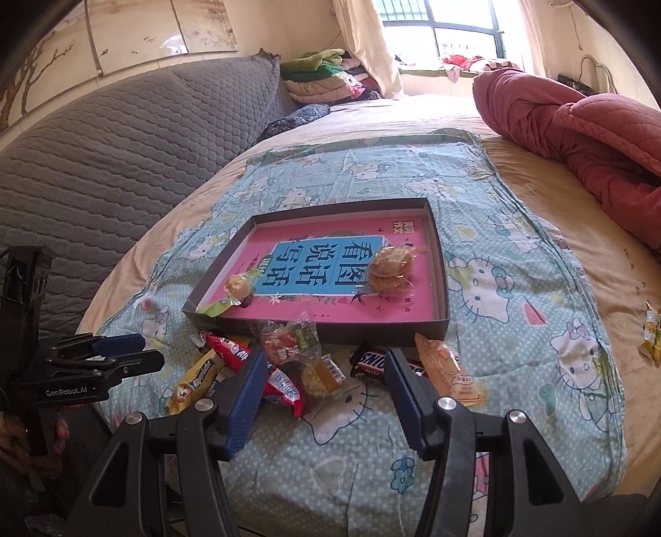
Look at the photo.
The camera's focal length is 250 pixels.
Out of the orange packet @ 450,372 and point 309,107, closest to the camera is the orange packet @ 450,372.
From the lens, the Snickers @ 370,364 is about 20.5cm away.
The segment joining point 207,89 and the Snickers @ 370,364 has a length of 128.2cm.
